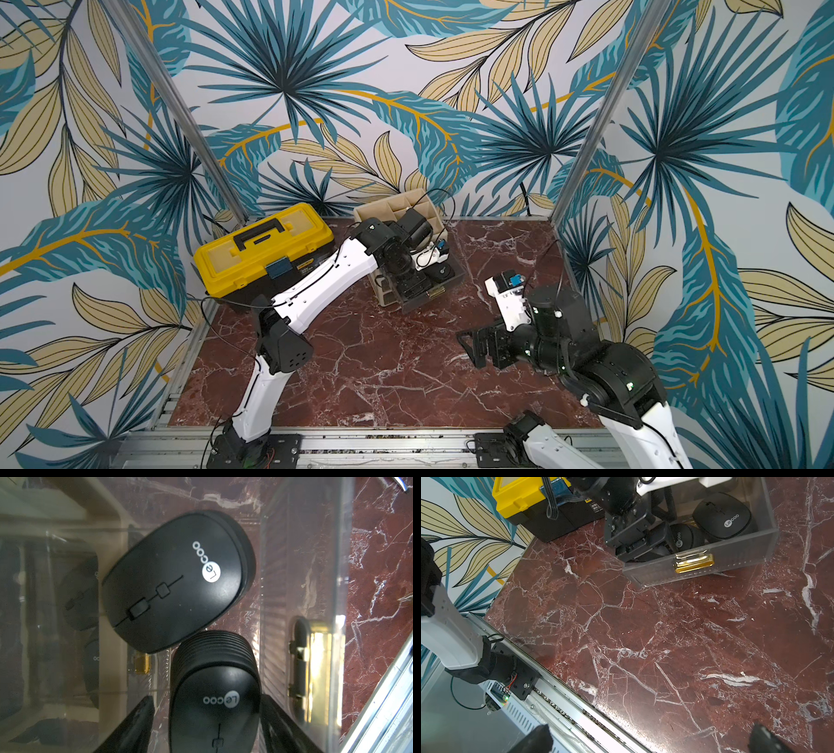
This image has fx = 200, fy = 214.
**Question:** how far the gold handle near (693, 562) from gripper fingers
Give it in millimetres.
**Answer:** 209 millimeters

